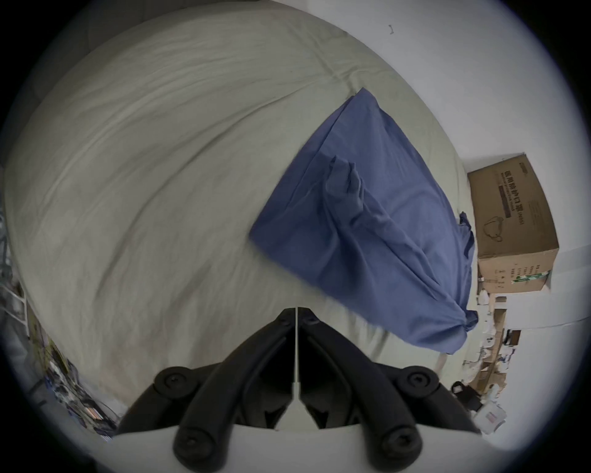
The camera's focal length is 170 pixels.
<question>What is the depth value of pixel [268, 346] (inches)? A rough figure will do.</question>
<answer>The camera is 3 inches from pixel [268, 346].</answer>
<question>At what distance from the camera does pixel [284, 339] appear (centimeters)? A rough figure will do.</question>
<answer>Approximately 8 centimeters.</answer>
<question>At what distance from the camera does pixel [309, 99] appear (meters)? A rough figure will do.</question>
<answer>About 0.17 meters from the camera.</answer>
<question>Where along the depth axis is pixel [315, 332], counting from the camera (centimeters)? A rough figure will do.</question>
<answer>Around 8 centimeters.</answer>
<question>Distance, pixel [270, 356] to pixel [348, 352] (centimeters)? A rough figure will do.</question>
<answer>3 centimeters</answer>
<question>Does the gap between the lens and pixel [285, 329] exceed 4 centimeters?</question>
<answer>yes</answer>
